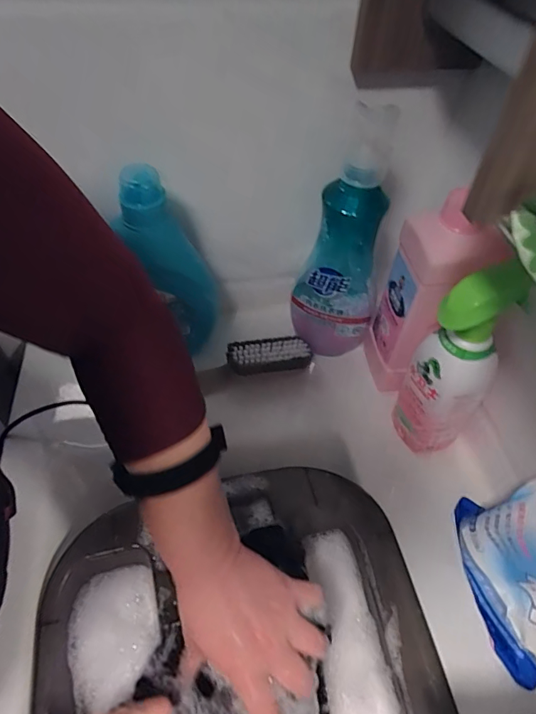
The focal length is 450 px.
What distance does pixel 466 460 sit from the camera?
1.558 ft

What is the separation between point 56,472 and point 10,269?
10.38 inches

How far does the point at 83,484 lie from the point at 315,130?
0.46 m

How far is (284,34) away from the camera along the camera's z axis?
41.2 centimetres

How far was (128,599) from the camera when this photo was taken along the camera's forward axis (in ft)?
1.41

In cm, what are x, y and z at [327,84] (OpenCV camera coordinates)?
(5.7, -26.0, 42.9)

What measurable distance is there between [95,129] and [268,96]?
19.4 centimetres

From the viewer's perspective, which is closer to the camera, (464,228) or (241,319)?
(464,228)

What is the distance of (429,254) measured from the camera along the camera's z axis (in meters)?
0.40

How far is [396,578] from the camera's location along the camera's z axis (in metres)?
0.42

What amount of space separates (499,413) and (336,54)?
14.64 inches

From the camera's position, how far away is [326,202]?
44.1 cm

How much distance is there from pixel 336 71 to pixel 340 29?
0.04 meters

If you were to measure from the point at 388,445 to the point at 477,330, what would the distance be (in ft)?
0.63

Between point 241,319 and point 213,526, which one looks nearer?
point 213,526

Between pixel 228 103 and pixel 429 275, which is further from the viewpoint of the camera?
pixel 228 103

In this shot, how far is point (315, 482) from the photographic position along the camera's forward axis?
0.48m

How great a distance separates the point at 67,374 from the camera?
0.55 m

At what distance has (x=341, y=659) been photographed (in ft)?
1.42

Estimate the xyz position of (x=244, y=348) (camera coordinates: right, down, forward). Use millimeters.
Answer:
(-28, -10, 529)

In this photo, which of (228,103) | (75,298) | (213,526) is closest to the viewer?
(75,298)

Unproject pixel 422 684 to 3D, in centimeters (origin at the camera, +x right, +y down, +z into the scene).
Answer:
(13.0, 27.5, 37.6)

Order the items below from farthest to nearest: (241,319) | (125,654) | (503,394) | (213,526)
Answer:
(241,319)
(503,394)
(125,654)
(213,526)
